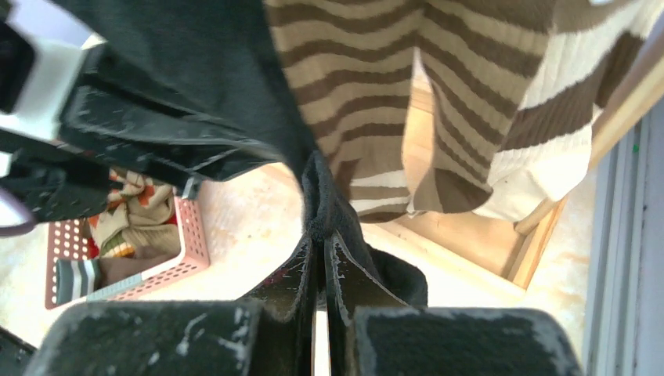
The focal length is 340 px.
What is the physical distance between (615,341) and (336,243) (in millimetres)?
452

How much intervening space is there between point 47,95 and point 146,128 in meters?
0.057

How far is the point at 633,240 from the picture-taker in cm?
44.3

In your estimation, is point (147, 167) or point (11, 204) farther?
point (11, 204)

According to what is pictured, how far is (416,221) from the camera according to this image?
0.480 meters

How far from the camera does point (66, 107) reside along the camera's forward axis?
0.603 feet

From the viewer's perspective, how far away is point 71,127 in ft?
0.602

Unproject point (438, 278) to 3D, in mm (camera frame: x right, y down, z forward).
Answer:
(140, 116, 446)

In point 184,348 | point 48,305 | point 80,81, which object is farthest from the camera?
point 48,305

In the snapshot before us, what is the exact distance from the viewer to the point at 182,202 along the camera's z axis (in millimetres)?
491

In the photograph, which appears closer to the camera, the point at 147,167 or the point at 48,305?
the point at 147,167

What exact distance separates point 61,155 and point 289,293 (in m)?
0.289

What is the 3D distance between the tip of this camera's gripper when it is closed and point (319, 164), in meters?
0.036

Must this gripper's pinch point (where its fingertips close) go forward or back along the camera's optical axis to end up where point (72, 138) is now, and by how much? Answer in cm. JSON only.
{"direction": "forward", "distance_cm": 3.7}

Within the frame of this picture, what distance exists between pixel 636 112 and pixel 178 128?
311 millimetres

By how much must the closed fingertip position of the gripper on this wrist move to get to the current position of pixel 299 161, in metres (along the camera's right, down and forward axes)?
(-0.013, -0.035, 0.029)

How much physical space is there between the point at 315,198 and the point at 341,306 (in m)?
0.080

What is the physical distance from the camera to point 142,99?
18.7cm

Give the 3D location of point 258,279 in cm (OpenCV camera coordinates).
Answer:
(-10.7, 12.9, 49.2)

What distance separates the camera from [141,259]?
48.1 centimetres

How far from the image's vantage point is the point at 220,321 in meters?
0.032

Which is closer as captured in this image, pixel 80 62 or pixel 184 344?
pixel 184 344

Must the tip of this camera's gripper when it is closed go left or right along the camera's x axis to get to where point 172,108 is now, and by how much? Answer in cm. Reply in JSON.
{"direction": "left", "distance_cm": 8.6}

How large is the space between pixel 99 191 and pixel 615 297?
0.584 m

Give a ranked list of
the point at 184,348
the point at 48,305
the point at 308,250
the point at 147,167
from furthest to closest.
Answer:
the point at 48,305 > the point at 147,167 > the point at 308,250 > the point at 184,348

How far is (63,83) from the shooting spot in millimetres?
186

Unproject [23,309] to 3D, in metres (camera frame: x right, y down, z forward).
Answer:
(-0.503, 0.193, 0.545)
